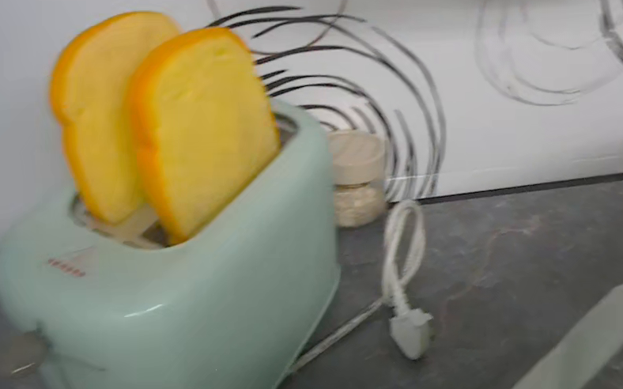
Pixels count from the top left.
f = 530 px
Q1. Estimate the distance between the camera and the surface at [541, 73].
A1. The camera is 55.5 cm from the surface at [541, 73].

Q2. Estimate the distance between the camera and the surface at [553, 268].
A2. The camera is 49.4 cm from the surface at [553, 268].

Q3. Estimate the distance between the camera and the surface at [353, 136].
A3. The camera is 54.5 cm from the surface at [353, 136].

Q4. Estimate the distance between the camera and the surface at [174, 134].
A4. The camera is 31.0 cm from the surface at [174, 134].

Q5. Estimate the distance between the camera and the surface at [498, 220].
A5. The camera is 54.8 cm from the surface at [498, 220].

